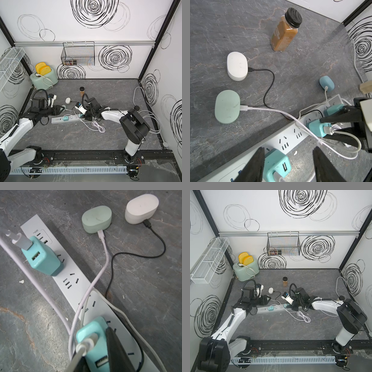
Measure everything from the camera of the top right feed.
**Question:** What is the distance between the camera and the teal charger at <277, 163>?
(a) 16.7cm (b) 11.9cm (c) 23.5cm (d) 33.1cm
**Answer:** a

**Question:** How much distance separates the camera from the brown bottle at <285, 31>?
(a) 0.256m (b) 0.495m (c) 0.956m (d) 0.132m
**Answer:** a

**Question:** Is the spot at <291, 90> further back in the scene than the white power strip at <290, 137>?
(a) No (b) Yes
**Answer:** b

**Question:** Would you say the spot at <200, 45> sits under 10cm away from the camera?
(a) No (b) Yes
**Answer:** a

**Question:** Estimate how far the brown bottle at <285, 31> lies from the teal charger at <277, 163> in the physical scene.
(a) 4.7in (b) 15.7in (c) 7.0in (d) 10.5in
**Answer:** d

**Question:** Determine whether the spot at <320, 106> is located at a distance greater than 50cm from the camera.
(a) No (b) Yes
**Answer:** a

